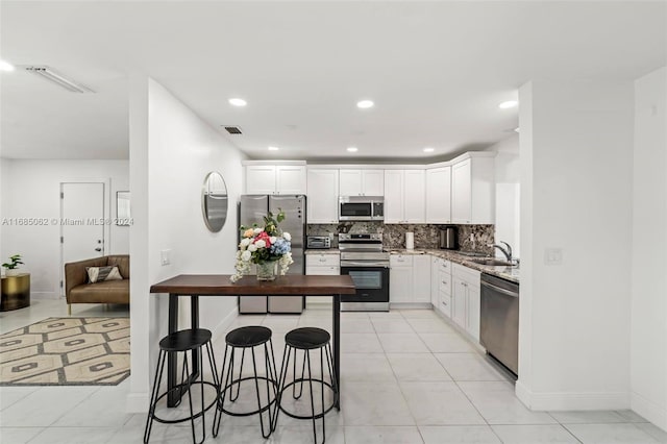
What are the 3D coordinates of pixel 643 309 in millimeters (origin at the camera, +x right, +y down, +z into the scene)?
(2297, 645, 2363)

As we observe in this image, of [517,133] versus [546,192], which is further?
[517,133]

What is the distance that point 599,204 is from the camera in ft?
8.04

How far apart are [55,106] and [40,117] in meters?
0.55

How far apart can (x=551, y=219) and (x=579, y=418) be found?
147 cm

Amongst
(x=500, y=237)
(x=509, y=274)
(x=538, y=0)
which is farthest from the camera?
(x=500, y=237)

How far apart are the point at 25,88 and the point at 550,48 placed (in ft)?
13.1

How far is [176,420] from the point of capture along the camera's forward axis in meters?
2.19

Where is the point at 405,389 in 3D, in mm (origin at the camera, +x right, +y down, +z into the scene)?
(618, 1428, 2723)

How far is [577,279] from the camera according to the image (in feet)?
8.04

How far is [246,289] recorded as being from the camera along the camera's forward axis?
235cm

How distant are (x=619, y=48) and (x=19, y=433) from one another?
4666 mm

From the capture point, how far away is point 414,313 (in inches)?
195

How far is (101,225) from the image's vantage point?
5828 mm

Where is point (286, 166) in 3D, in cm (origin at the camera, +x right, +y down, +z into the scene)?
(-77, -91, 521)

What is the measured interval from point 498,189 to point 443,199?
875mm

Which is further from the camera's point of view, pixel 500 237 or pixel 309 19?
pixel 500 237

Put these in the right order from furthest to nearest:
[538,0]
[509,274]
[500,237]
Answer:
[500,237] → [509,274] → [538,0]

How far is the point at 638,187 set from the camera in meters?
2.40

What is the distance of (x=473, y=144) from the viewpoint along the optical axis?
14.9 feet

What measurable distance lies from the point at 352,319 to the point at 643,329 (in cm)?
308

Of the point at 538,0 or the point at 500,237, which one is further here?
the point at 500,237

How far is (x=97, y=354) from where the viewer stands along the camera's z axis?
3.43 metres
